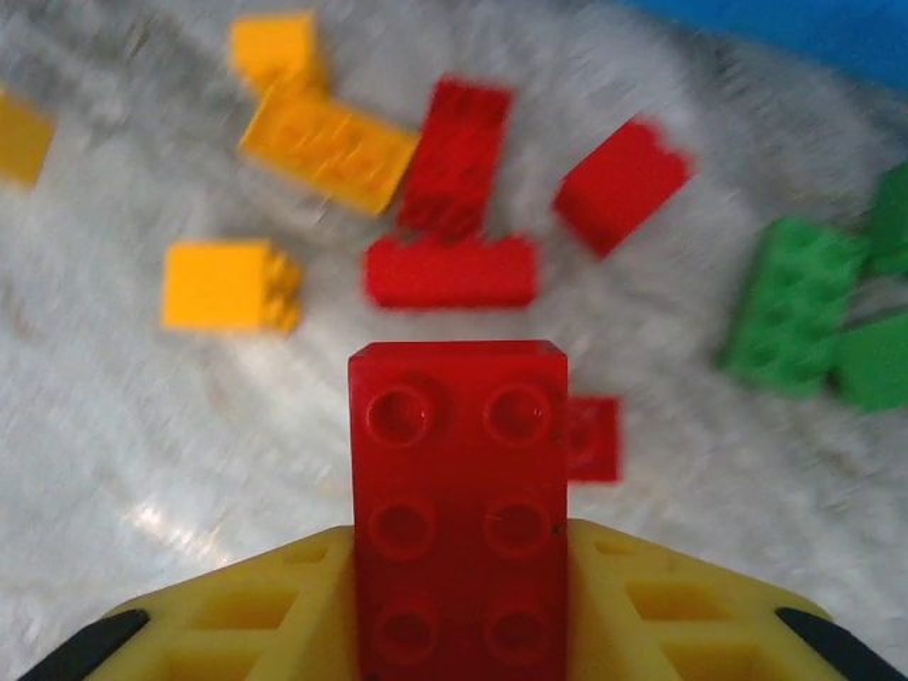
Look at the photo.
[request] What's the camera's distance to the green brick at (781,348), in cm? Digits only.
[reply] 20.5
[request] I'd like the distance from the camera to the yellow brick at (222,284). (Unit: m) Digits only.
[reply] 0.203
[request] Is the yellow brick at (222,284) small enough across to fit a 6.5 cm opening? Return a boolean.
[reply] true
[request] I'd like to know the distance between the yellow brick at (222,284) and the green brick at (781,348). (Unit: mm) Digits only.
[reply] 209
